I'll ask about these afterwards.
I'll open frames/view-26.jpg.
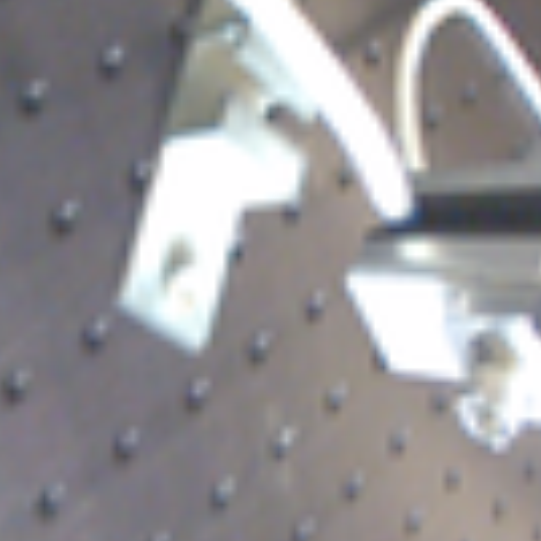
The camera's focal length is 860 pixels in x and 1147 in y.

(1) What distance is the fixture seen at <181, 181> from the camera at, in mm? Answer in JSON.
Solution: {"value_mm": 232}
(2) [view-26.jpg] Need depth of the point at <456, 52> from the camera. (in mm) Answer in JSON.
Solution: {"value_mm": 318}
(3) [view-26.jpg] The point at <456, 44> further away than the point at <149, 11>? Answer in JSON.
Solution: {"value": true}
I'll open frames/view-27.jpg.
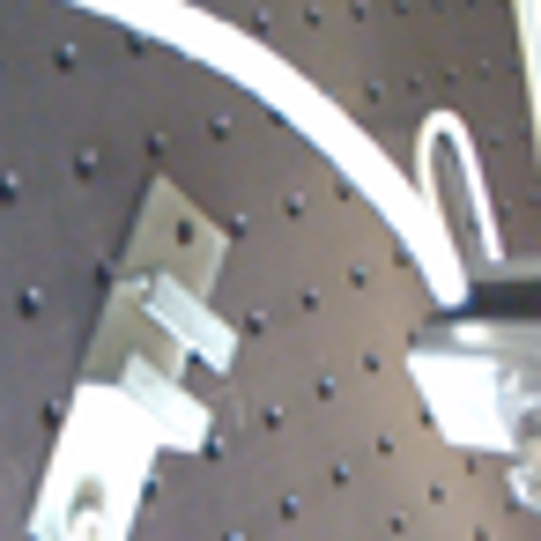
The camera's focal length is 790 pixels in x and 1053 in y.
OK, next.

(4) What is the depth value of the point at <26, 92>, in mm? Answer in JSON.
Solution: {"value_mm": 214}
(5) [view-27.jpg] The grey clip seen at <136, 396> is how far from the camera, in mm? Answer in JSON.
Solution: {"value_mm": 199}
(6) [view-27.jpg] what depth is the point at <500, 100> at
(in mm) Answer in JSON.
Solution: {"value_mm": 352}
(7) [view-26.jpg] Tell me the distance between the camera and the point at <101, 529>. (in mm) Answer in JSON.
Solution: {"value_mm": 221}
